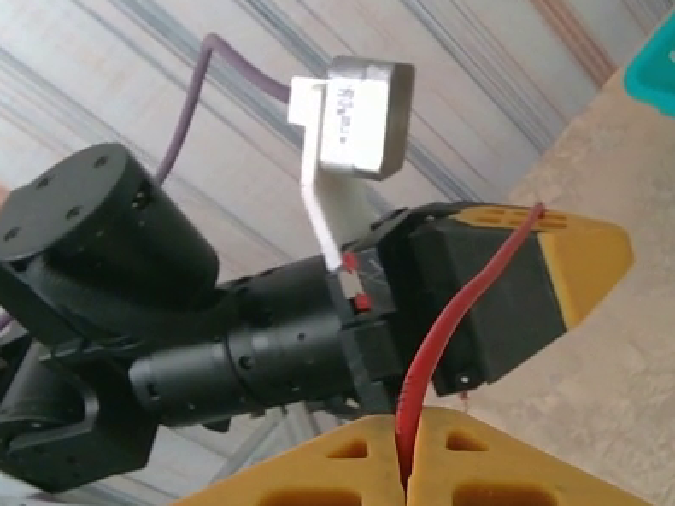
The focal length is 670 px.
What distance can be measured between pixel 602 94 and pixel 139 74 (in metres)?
0.47

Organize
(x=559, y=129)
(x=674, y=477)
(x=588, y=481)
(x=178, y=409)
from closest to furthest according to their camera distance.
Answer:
(x=588, y=481) → (x=178, y=409) → (x=674, y=477) → (x=559, y=129)

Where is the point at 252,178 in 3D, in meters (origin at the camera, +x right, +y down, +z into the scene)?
(-0.088, -0.078, 0.710)

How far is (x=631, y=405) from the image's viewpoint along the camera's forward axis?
48.4 centimetres

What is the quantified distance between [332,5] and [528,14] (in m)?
0.23

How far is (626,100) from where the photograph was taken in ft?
2.17

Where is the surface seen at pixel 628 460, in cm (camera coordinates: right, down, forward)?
(20.4, 14.6, 46.4)

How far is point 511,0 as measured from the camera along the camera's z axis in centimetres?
70.6

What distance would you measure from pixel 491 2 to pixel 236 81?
28.6 cm

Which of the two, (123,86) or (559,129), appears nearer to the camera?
(123,86)

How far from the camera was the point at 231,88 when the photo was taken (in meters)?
0.67

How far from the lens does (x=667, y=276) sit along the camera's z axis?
0.52 metres

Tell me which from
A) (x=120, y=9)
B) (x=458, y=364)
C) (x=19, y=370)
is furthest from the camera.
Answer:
(x=120, y=9)

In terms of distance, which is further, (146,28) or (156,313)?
(146,28)

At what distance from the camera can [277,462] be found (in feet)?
0.26

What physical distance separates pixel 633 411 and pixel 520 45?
1.411 ft

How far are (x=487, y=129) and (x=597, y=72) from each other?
0.515 ft

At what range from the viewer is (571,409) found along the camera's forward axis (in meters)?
0.52

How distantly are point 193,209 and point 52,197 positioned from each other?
46.3 centimetres

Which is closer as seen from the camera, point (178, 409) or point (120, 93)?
point (178, 409)

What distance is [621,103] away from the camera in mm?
665

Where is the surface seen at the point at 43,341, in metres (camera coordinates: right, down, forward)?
(-0.112, 0.033, 0.274)

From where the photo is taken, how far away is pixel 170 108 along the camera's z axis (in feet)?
2.16
